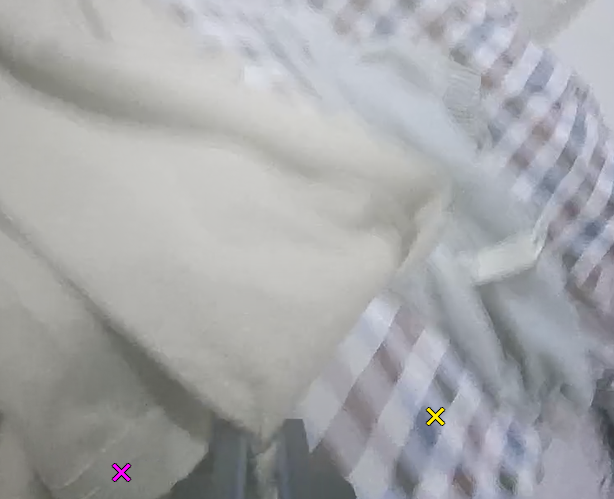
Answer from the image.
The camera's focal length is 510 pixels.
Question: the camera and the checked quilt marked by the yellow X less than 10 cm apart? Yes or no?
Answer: no

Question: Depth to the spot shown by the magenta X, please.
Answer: About 11.1 cm.

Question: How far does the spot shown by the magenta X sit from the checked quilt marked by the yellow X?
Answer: About 24.0 cm.

